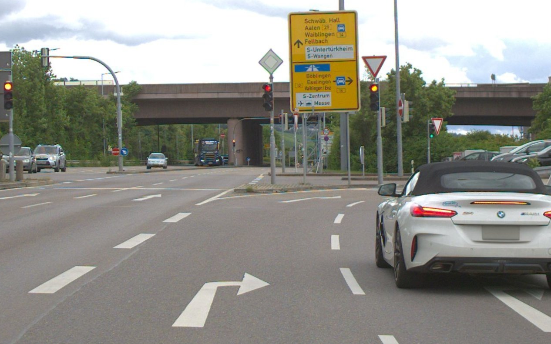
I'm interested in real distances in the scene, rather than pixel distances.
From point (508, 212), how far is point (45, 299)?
4.44 meters

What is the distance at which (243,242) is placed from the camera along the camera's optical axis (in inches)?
858

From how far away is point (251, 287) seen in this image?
50.5ft

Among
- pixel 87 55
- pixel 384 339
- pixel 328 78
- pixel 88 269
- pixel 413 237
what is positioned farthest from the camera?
pixel 87 55

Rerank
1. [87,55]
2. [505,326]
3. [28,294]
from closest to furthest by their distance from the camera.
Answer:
[505,326], [28,294], [87,55]

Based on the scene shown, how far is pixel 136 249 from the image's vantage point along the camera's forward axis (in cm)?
2010

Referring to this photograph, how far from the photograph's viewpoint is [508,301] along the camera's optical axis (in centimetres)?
1462

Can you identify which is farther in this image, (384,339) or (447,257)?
(447,257)

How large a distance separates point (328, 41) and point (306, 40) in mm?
715

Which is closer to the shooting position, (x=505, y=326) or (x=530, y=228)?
(x=505, y=326)

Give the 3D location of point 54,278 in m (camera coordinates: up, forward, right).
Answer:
(-1.13, 15.72, -2.34)

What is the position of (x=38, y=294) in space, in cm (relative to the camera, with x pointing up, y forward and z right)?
(-116, 1419, -226)

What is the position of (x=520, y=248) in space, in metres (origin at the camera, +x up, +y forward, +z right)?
(-0.72, 14.20, 2.32)

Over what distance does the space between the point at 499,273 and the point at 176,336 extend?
387cm

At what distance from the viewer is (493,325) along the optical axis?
12.6 m

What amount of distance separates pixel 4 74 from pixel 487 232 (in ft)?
124

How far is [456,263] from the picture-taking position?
46.6ft

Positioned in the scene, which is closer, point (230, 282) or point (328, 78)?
point (230, 282)

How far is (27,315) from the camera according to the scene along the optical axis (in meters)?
12.6

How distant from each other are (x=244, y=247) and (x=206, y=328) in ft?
29.3

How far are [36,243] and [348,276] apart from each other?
583 centimetres

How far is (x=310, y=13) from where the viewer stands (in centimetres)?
4851

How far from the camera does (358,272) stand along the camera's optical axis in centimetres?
1725
